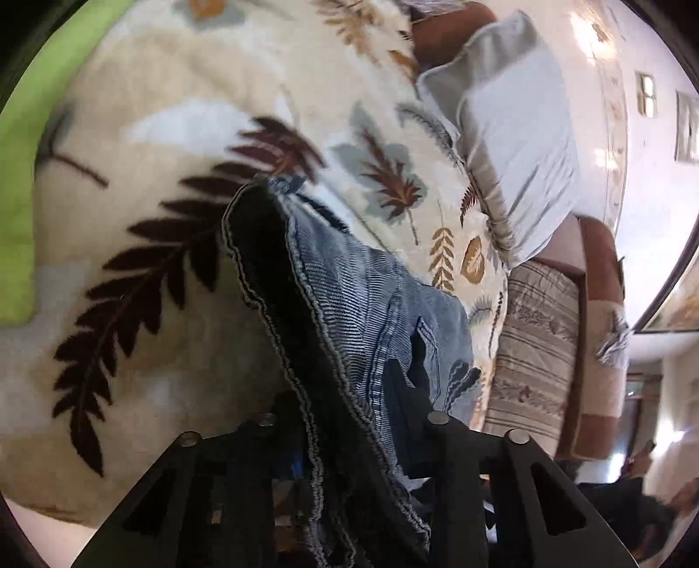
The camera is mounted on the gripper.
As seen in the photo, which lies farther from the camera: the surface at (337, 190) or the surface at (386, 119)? surface at (386, 119)
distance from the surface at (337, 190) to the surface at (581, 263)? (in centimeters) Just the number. 114.5
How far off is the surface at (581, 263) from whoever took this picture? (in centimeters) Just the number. 81.6
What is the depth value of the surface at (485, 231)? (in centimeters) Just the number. 57.0
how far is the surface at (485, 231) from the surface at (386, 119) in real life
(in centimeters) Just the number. 45.3
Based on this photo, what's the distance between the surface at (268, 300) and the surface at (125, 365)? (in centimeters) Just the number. 5.7
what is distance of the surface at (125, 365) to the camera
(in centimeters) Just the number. 6.5
